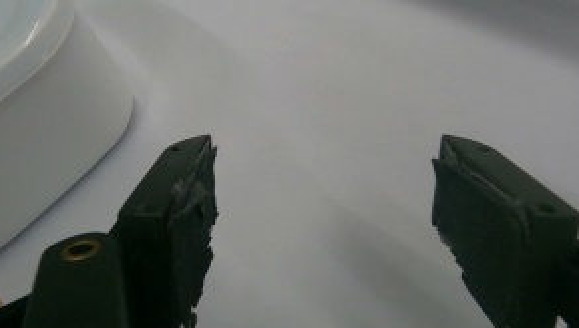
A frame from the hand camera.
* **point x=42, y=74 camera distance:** 13.1cm
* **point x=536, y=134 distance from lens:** 15.2cm
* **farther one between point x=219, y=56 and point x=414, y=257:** Point x=219, y=56
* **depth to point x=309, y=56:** 18.5cm
